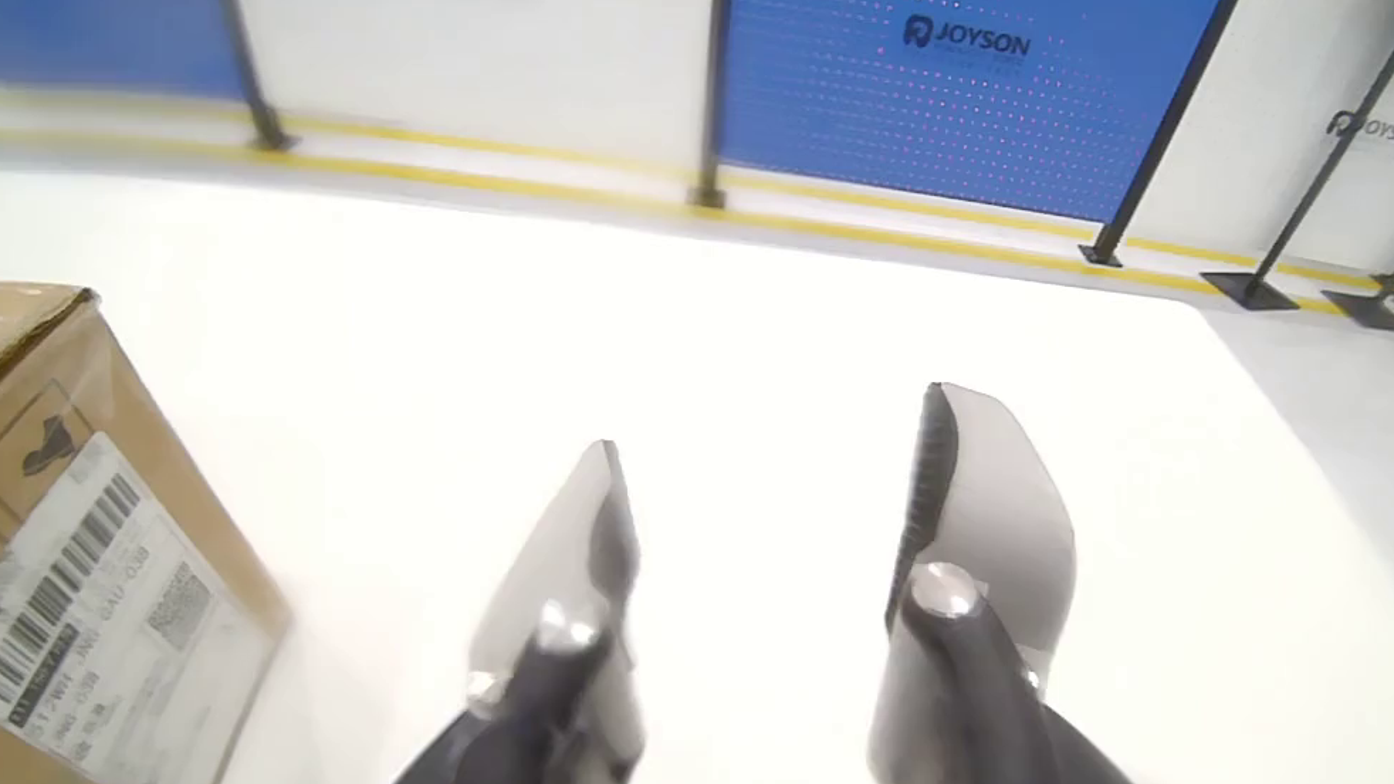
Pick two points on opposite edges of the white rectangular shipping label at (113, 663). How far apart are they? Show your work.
Physical size ≈ 6.8 cm
Edge pixels: (54, 753), (192, 545)
Size in the image = sqrt((192 - 54)^2 + (753 - 545)^2) = 250 px
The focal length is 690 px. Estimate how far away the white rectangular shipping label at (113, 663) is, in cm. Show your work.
Depth = focal length * physical size / size in the image = 690 * 6.8 / 250 = 18.8 cm
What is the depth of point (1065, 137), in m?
2.239
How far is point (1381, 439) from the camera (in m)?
1.906
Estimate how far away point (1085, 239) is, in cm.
251.1
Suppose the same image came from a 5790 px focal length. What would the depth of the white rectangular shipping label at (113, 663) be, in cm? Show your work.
Depth = focal length * physical size / size in the image = 5790 * 6.8 / 250 = 157.5 cm
